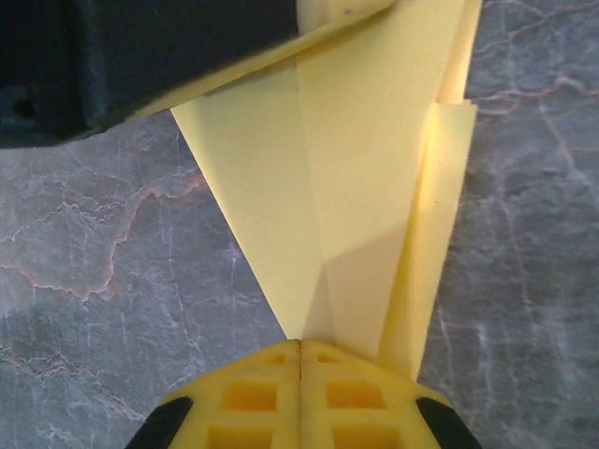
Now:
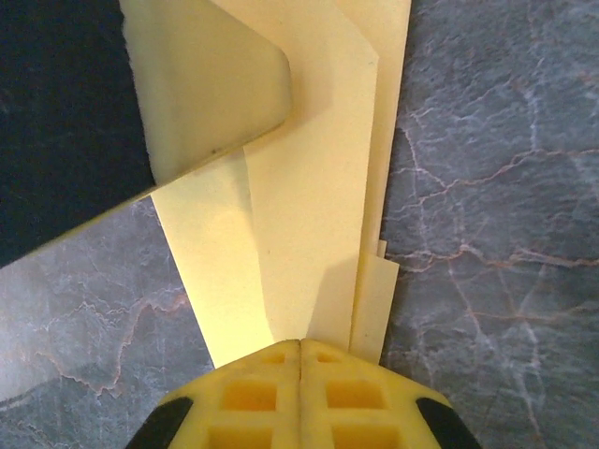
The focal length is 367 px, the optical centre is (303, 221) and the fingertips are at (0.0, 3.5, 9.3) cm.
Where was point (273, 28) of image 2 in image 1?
out of view
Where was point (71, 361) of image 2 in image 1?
[47, 270]
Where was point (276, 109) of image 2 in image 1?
out of view
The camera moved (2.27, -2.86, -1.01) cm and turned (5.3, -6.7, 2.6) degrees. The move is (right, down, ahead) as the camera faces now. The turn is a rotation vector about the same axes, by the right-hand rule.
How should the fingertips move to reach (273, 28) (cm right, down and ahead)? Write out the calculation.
Same point in image 1: out of view, so can't triangulate
Estimated depth ≈ 10.4 cm
Right of the camera = (x - centre x) * depth / focal length = (273 - 303) * 10.4 / 367 = -0.9 cm
Down from the camera = (y - centre y) * depth / focal length = (28 - 221) * 10.4 / 367 = -5.5 cm
Offset = (right, down, depth) - fingertips = (-0.9, -5.5, 10.4) - (0.0, 3.5, 9.3) = (-0.9, -9.0, 1.1) cm
Between the fingers? no
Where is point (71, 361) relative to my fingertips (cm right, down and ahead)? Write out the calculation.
Same point in image 1: (47, 270)
Lens distortion: small
With the camera's turn undone = (47, 270) rotated by (-5.3, 6.7, -2.6) degrees = (106, 311)
Parallax in y = 311 - 361 = -50 px
Pixels from centre = 311 - 221 = 90 px
Depth = (focal length * move down - pixels from centre * move ahead) / parallax = (367 * (-2.86) - 90 * (-1.01)) / (-50) = (-1049.62 - (-90.9)) / (-50) = -958.72 / (-50) = 19.2 cm
Right of the camera ≈ -12.3 cm
Down from the camera ≈ 7.4 cm
Offset = (right, down, depth) - fingertips = (-12.3, 7.4, 19.2) - (0.0, 3.5, 9.3) = (-12.3, 3.9, 9.9) cm
Between the fingers? no
